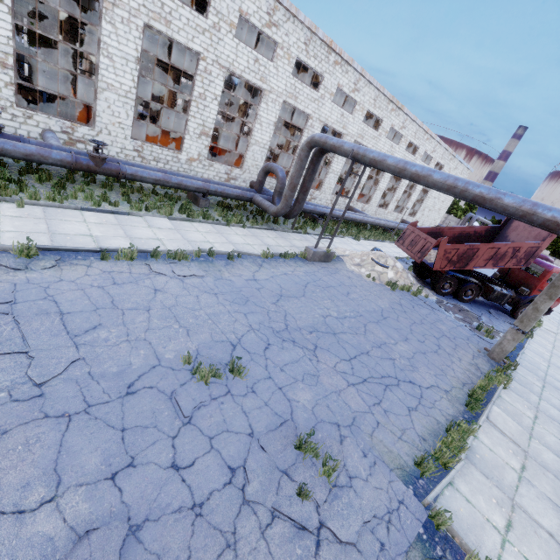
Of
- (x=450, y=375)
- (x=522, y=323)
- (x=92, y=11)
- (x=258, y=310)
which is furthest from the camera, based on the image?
(x=92, y=11)

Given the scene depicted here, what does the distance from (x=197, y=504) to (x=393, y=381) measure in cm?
557

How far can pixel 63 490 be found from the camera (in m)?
3.29

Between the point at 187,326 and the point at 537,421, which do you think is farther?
the point at 537,421

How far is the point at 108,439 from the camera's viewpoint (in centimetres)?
391

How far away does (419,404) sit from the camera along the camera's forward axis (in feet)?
22.9

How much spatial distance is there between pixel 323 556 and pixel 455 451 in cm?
337

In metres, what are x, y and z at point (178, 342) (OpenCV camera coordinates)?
(-2.15, 1.33, 5.96)

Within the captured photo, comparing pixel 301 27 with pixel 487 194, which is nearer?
pixel 487 194

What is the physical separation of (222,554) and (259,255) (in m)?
9.45

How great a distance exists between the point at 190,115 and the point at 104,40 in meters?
4.70

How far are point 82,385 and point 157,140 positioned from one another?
60.2ft

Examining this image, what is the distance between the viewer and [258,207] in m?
17.9

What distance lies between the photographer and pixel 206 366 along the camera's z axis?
5609 millimetres

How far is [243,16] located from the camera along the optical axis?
15180mm

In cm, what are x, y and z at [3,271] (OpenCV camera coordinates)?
(-589, -18, 598)

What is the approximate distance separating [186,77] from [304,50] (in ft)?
57.8

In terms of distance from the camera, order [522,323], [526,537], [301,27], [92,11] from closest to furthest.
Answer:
[526,537] → [522,323] → [301,27] → [92,11]

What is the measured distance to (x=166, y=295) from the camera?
23.8 feet

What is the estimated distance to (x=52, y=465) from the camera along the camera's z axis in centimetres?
346

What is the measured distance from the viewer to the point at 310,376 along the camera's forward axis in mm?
6469

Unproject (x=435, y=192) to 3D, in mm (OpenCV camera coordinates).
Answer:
(22933, -12985, 41344)

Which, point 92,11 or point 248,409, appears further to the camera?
point 92,11
